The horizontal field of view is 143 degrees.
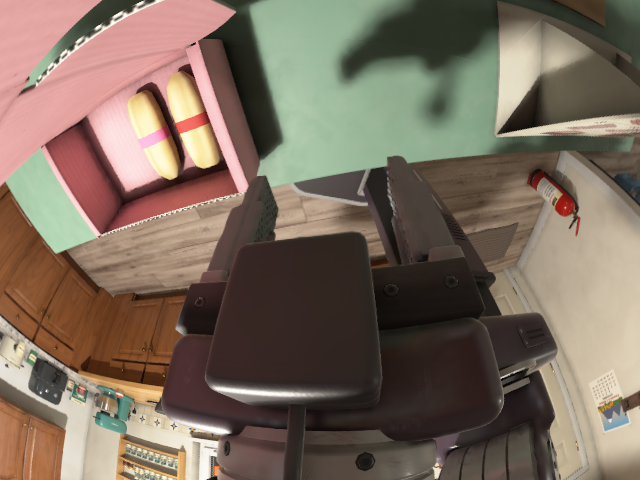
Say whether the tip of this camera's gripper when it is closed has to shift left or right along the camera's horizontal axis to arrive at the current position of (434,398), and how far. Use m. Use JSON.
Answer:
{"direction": "right", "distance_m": 0.020}

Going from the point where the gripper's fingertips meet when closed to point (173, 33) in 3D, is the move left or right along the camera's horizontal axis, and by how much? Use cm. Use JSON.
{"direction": "left", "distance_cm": 8.0}

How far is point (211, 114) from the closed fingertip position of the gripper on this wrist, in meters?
0.13

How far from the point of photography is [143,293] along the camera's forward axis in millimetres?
1864

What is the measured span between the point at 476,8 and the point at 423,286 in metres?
0.33

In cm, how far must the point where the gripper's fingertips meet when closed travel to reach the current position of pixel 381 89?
17.6

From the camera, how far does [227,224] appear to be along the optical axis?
4.77 inches

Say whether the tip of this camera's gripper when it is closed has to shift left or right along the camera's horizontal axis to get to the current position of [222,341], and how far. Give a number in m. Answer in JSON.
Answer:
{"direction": "left", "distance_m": 0.024}

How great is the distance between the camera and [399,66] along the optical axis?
0.23m

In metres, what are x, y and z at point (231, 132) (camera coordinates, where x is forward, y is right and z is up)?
(0.207, -0.080, 0.097)

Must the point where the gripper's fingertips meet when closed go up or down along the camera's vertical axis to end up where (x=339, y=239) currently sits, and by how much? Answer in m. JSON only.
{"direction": "down", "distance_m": 0.034}

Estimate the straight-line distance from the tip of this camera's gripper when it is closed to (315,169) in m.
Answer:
0.17

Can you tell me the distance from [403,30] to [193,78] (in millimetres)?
229

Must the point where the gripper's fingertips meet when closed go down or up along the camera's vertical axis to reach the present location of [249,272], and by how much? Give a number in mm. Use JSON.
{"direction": "down", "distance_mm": 42}

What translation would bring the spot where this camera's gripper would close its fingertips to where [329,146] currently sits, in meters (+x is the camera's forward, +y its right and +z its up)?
(0.141, 0.006, 0.078)

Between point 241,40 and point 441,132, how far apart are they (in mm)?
261

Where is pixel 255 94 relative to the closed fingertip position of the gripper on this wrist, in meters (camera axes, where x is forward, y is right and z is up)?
(0.089, -0.076, 0.125)

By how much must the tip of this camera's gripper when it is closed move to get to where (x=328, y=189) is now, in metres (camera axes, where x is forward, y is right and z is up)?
(0.893, 0.030, 0.175)

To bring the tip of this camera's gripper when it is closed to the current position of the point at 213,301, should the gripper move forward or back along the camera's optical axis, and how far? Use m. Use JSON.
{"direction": "back", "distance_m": 0.077}

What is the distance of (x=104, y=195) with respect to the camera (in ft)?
0.89
